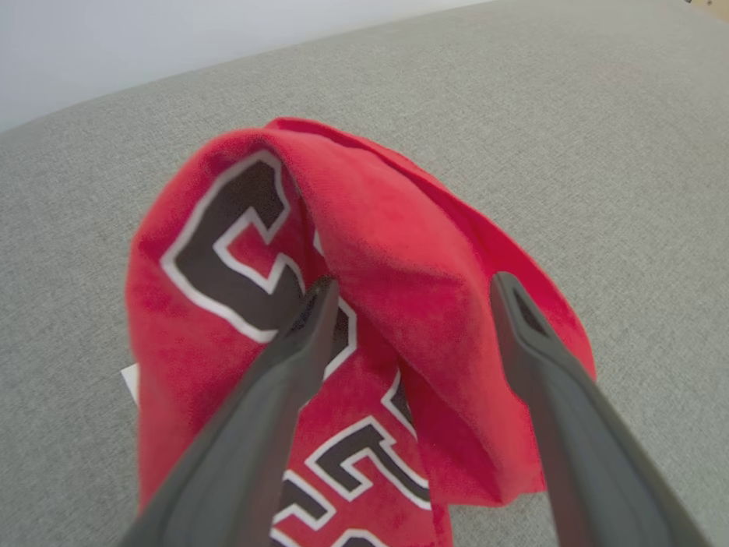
<question>depth of the seat @ (594,149)</question>
<answer>Approximately 26.7 cm.</answer>
<question>depth of the spot at pixel (76,405)</question>
<answer>Approximately 15.4 cm.</answer>
<question>depth of the spot at pixel (531,175)</question>
<answer>Approximately 24.4 cm.</answer>
<question>depth of the spot at pixel (84,401)</question>
<answer>Approximately 15.5 cm.</answer>
